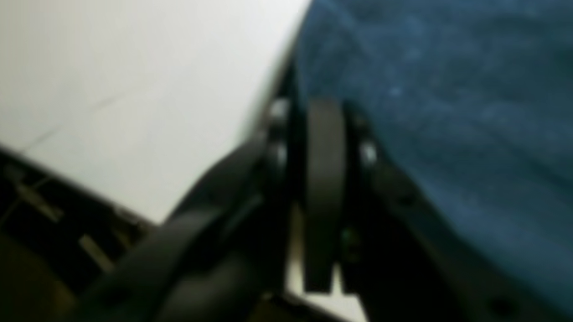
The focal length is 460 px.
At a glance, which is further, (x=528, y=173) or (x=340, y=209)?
(x=528, y=173)

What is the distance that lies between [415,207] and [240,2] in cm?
9.2

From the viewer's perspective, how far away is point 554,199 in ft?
0.47

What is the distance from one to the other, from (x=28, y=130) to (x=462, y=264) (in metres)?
0.13

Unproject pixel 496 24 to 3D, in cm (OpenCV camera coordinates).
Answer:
(7.2, -4.7, 15.2)

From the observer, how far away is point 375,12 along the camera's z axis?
0.15m

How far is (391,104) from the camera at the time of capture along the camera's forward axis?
5.65 inches

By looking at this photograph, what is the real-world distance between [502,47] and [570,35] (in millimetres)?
24

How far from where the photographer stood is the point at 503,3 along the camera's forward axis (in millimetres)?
152

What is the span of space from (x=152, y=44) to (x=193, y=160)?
3.8cm

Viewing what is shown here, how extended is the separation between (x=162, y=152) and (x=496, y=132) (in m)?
0.10

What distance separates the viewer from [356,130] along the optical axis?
10.7 cm

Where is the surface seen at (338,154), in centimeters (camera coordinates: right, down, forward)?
(1.2, -0.1, 10.0)

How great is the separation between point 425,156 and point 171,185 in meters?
0.08

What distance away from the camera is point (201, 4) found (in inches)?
5.64

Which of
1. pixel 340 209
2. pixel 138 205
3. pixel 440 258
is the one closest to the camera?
pixel 440 258

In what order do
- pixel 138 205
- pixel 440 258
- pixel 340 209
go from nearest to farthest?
1. pixel 440 258
2. pixel 340 209
3. pixel 138 205

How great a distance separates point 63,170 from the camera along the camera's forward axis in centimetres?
13.9

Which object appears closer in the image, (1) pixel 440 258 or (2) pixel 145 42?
(1) pixel 440 258

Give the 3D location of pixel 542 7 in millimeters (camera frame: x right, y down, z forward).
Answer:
(88, -53, 151)

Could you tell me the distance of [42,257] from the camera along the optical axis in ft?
2.65

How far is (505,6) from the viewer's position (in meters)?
0.15

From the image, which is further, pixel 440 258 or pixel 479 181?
pixel 479 181
